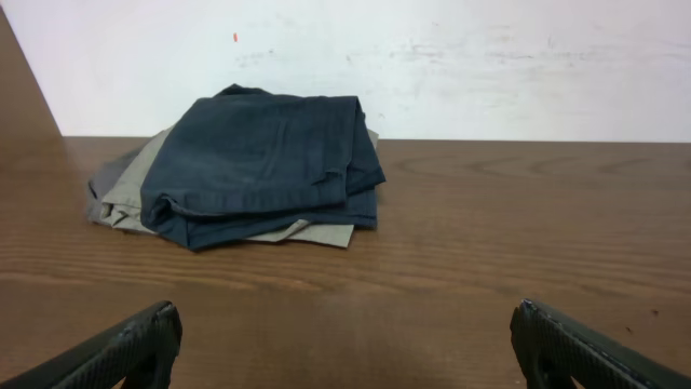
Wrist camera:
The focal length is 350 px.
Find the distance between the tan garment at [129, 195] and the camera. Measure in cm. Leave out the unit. 39.1
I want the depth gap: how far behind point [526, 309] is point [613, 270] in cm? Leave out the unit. 24.9
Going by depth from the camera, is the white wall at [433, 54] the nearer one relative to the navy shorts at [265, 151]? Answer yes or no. no
